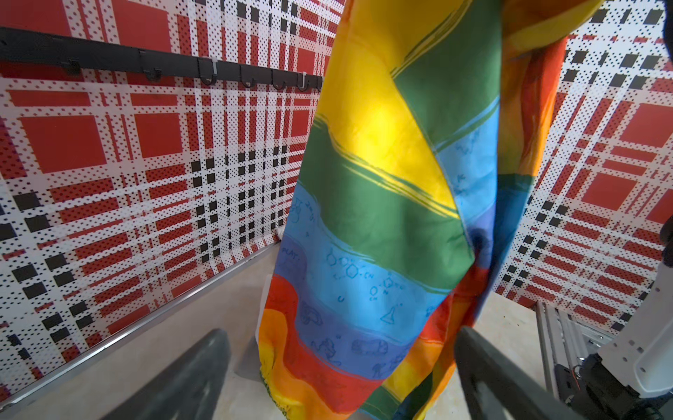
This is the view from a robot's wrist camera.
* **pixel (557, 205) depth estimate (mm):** 610
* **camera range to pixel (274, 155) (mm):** 670
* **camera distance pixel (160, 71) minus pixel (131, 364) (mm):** -62
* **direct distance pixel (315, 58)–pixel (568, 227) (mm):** 793
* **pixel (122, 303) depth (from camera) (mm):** 477
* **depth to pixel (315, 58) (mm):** 656
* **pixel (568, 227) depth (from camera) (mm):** 611
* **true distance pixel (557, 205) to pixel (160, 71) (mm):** 887
